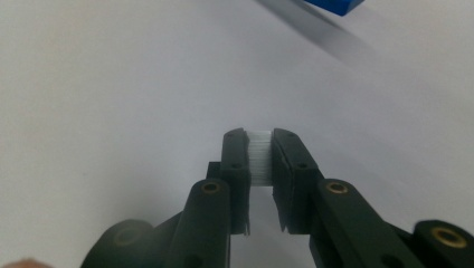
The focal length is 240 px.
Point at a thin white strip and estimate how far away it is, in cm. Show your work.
Position in the image: (258, 155)
Opposite edges: (258, 131), (258, 185)
Size in the image = 185 - 131 = 54 px
Real size ~ 2.2 cm
Depth = focal length * real size / size in the image = 240 * 2.2 / 54 = 9.8 cm
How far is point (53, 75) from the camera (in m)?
0.17
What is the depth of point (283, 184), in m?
0.08
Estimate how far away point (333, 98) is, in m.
0.15
